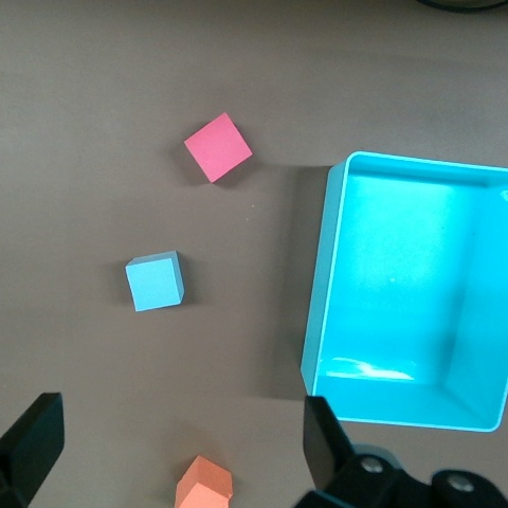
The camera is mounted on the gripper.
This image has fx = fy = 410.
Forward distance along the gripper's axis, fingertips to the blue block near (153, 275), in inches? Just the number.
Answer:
13.5
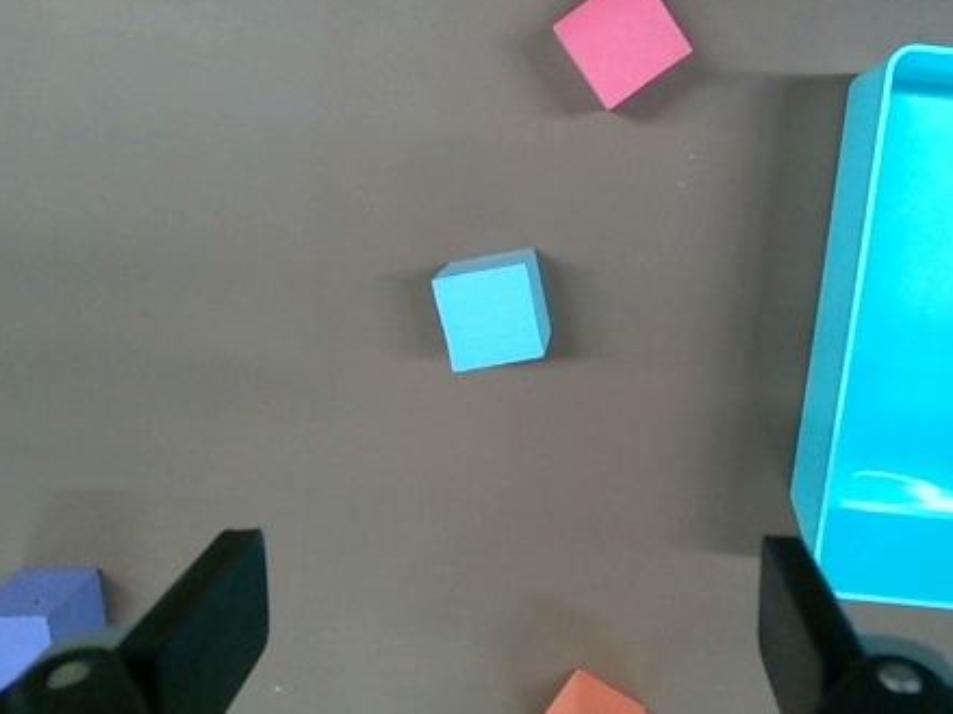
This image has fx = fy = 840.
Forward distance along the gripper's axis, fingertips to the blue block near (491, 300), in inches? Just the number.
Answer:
13.6
